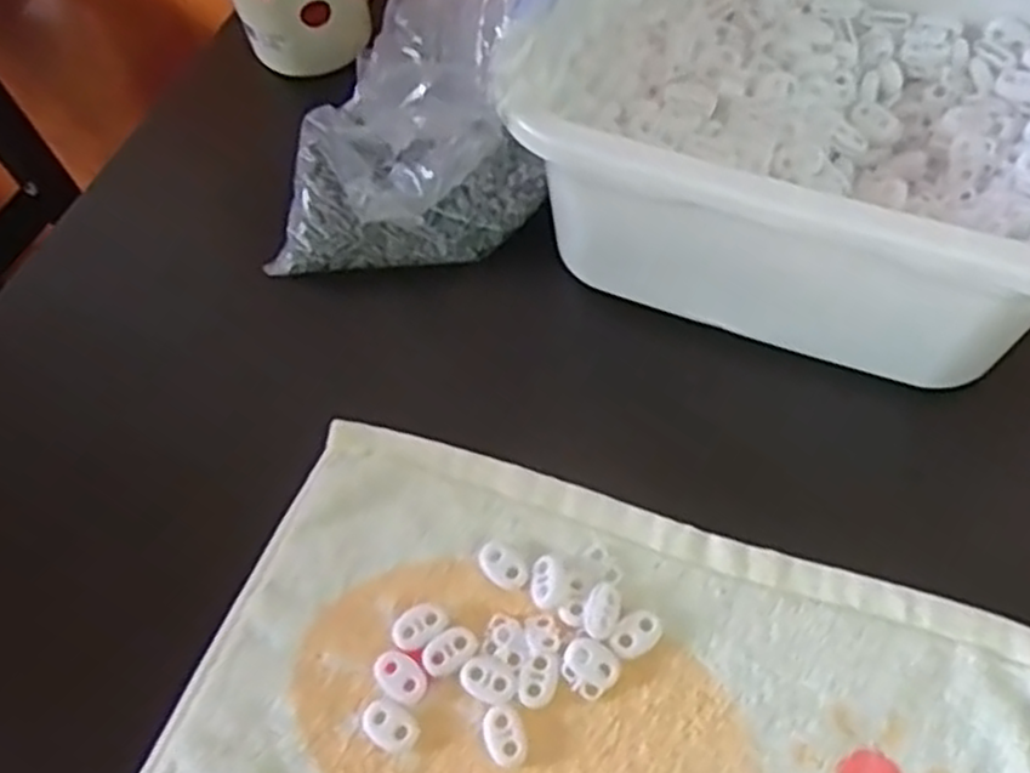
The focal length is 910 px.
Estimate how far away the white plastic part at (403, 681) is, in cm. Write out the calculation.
Endpoints: (378, 656), (420, 699)
Physical size ≈ 2.3 cm
Apparent size = √((420 - 378)² + (699 - 656)²) = 60 px
Depth = focal length · physical size / apparent size = 910 · 2.3 / 60 = 34.9 cm
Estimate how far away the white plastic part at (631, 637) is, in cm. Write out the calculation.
Endpoints: (655, 614), (615, 654)
Physical size ≈ 2.2 cm
Apparent size = √((655 - 615)² + (654 - 614)²) = 57 px
Depth = focal length · physical size / apparent size = 910 · 2.2 / 57 = 35.1 cm
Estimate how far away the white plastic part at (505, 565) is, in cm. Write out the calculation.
Endpoints: (479, 549), (525, 583)
Physical size ≈ 2.3 cm
Apparent size = √((525 - 479)² + (583 - 549)²) = 57 px
Depth = focal length · physical size / apparent size = 910 · 2.3 / 57 = 36.7 cm
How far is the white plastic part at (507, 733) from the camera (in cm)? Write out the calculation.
Endpoints: (496, 705), (512, 768)
Physical size ≈ 2.4 cm
Apparent size = √((512 - 496)² + (768 - 705)²) = 65 px
Depth = focal length · physical size / apparent size = 910 · 2.4 / 65 = 33.6 cm
